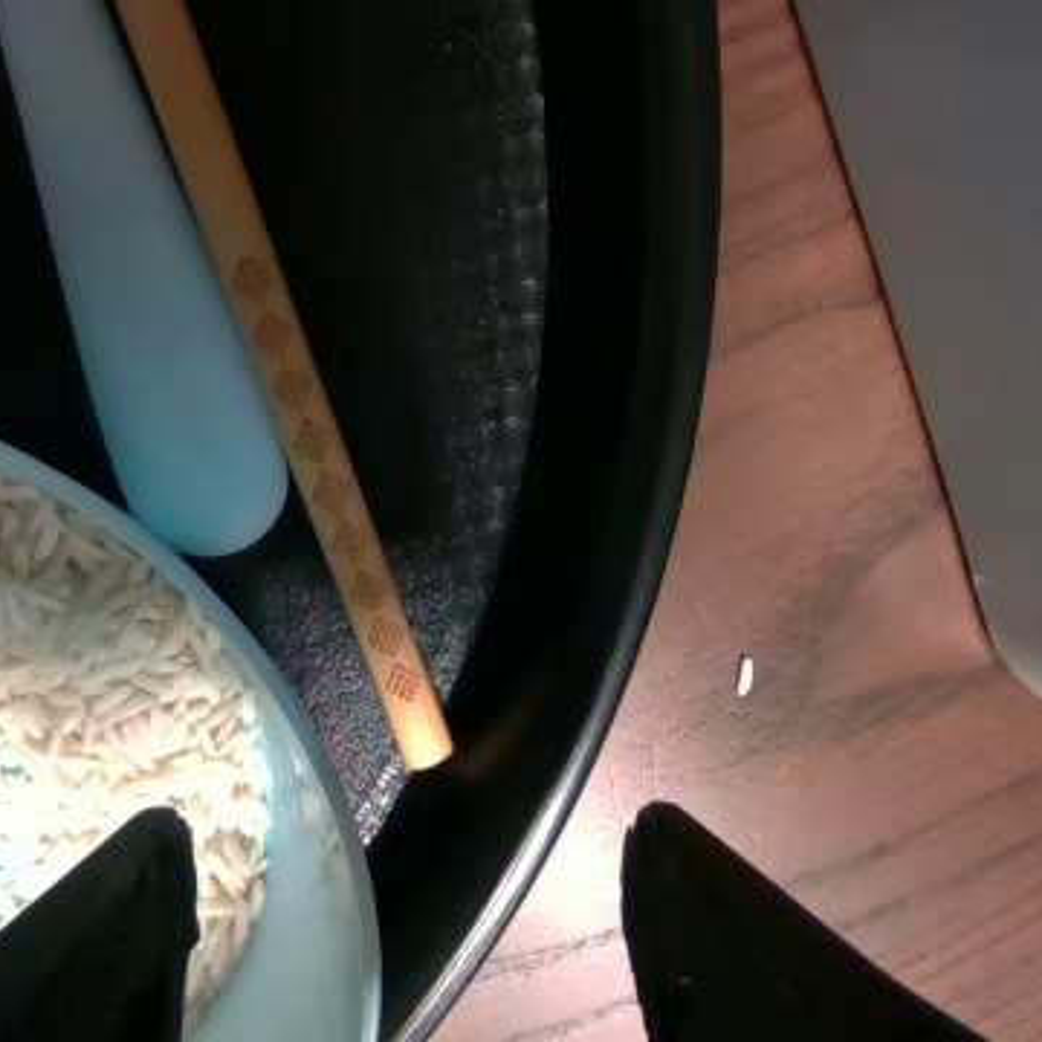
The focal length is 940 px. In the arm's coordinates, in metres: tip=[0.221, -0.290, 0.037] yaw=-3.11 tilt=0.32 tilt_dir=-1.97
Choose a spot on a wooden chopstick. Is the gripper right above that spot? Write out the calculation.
Wooden chopstick: pixel (409, 690)
Going straight down, the gripper lands at: (367, 710)
Error right in the image ≈ 0.005 m
Error up in the image ≈ 0.005 m
Image right, in the arm's axes = (cos(yaw), sin(yaw)) = (cos(-3.11), sin(-3.11)) = (-1.000, -0.032)
Image up, in the arm's axes = (-sin(yaw), cos(yaw)) = (0.032, -1.000)
Move = error right × image right + error up × image up = 0.005 × (-1.000, -0.032) + 0.005 × (0.032, -1.000) = (-0.005, -0.005) m
New position = tip + move = (0.221, -0.290) + (-0.005, -0.005) = (0.216, -0.295) m
Length of the move = √((-0.005)² + (-0.005)²) = 0.007 m
Lined up (within 0.02 m)? 0.007 < 0.02, so yes
